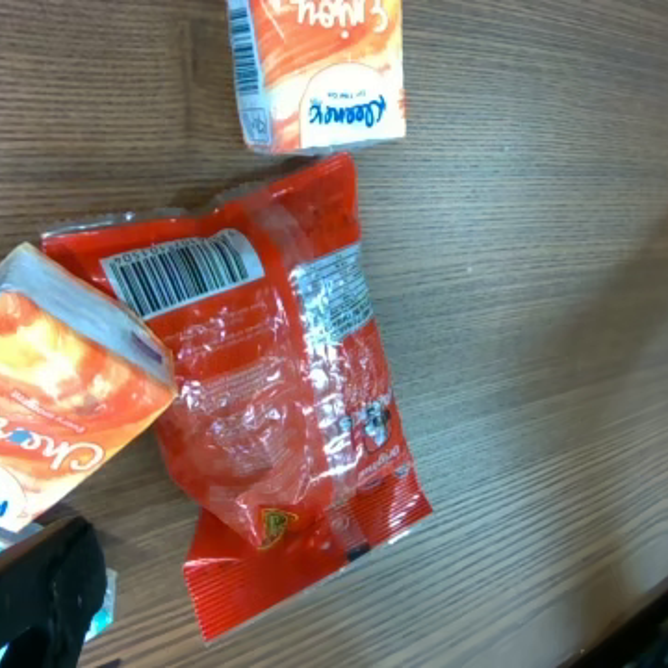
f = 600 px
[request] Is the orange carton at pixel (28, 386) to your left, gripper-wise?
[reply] yep
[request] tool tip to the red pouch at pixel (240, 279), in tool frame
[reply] That's 5.1 centimeters left, 0.5 centimeters up and 10.7 centimeters forward.
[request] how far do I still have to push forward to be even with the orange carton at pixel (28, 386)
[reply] Around 6.0 centimeters to go.
